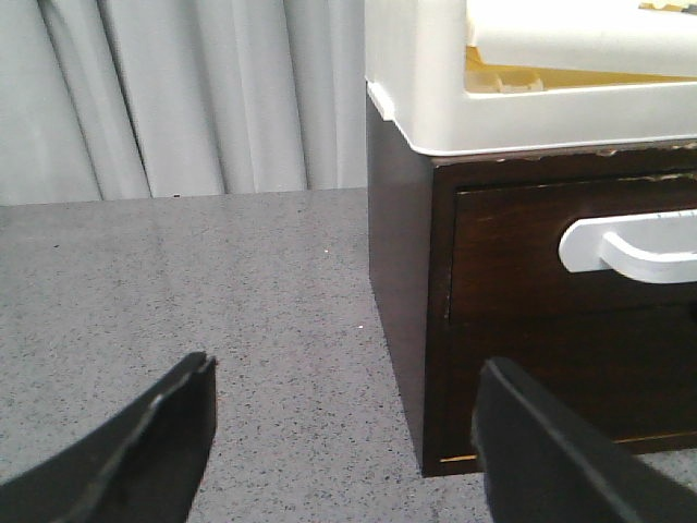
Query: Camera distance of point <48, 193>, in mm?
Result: 779mm
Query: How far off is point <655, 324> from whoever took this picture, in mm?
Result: 306mm
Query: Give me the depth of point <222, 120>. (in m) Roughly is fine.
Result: 0.75m
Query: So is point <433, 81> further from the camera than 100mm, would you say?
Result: Yep
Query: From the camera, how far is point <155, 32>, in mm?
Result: 682mm
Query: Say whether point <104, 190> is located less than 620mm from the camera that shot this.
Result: Nope
